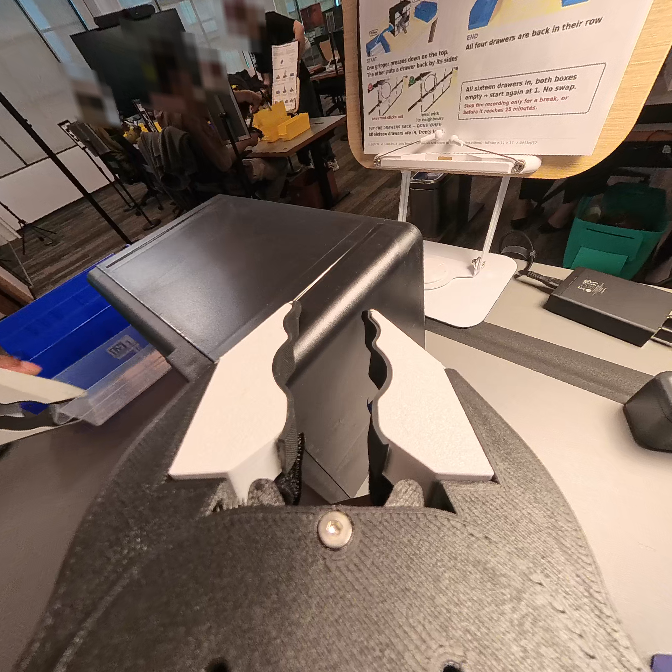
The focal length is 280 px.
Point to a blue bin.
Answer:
(54, 327)

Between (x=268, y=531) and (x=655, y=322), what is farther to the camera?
(x=655, y=322)

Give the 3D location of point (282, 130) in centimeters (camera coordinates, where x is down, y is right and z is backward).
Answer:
(-166.3, -43.2, -228.4)

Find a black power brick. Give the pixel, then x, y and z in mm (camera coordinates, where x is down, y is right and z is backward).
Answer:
[610,301], at (-39, 317, -325)

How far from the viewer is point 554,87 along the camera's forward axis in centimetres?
26.6

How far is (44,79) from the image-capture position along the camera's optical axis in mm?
4771

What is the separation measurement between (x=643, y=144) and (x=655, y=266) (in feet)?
2.045

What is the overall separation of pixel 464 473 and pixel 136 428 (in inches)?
18.79

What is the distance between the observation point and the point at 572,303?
338 mm

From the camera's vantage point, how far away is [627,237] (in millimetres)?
1249

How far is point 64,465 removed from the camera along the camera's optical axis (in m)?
0.394

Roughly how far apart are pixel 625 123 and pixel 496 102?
11.5 centimetres

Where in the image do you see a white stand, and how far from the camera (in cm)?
(469, 291), 41.9 cm

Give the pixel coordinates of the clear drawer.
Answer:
(94, 403)

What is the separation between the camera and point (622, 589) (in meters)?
0.202

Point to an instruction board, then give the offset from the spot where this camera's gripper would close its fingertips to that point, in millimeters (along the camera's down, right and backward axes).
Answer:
(473, 72), offset (-265, 147, -147)

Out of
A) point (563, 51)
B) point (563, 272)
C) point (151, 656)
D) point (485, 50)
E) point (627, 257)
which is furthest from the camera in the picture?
point (627, 257)

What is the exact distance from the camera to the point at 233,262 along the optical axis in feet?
0.681

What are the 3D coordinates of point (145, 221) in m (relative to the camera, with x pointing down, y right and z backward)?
(-1.571, -2.605, -3.853)

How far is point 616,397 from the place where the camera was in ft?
0.927

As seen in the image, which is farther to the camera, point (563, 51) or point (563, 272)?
point (563, 272)

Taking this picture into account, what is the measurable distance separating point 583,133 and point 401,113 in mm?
208

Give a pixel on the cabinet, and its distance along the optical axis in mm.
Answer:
(236, 272), 196 mm
